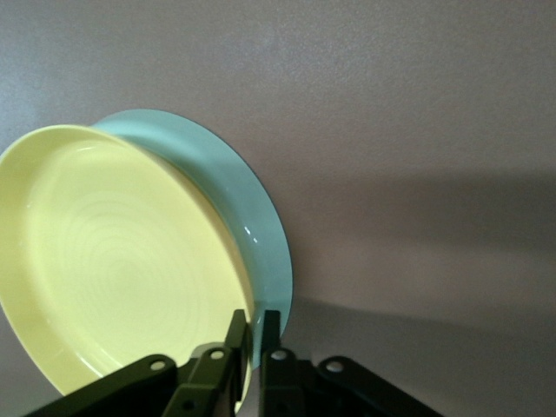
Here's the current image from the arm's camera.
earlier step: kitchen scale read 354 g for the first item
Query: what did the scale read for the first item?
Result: 354 g
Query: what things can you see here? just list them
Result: a yellow dish, a light blue plate, gripper fingers
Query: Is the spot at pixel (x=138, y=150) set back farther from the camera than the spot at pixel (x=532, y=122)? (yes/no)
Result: yes
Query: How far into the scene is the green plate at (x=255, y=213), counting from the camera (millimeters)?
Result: 172
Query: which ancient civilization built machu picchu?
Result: the inca
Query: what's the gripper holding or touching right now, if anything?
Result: looks like the rim of a dish is between its fingers
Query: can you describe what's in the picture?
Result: a shallow yellow dish overlaps a light blue plate on a plain grayish surface, with black gripper fingers at the bottom edge.
